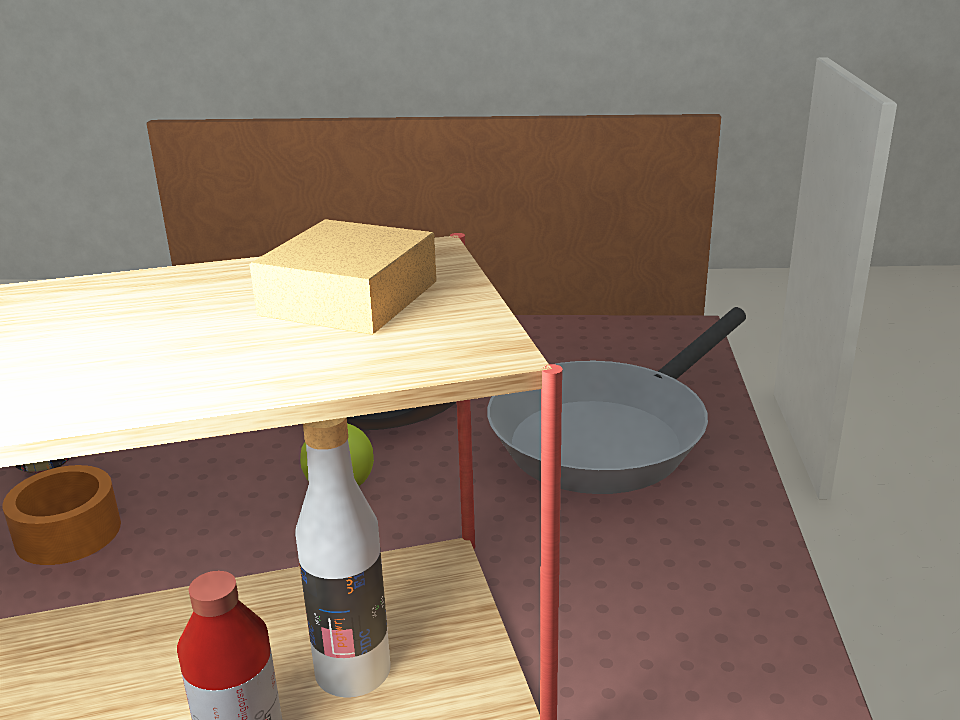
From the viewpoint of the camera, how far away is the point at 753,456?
1.047 meters

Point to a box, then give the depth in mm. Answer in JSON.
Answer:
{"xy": [344, 275], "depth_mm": 601}

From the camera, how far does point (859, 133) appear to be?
221.6cm

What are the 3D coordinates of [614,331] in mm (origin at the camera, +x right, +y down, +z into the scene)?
(188, -40, 1340)

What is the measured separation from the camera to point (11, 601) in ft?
2.836

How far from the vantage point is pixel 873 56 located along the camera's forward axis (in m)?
3.612

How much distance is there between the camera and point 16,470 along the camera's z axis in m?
1.059

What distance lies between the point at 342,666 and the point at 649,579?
297 mm

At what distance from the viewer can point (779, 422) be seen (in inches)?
113.66

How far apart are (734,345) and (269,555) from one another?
105.85 inches

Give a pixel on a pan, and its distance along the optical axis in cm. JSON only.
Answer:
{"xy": [613, 419], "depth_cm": 111.7}

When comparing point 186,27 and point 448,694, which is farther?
point 186,27

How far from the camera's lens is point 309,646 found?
30.99 inches

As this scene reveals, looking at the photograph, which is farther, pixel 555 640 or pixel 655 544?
pixel 655 544

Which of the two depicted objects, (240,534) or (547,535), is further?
(240,534)

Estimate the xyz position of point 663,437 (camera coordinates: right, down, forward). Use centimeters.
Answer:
(20.6, 8.7, 107.9)

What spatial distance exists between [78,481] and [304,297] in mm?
485

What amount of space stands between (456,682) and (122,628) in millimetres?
292

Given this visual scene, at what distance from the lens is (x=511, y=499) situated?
986mm
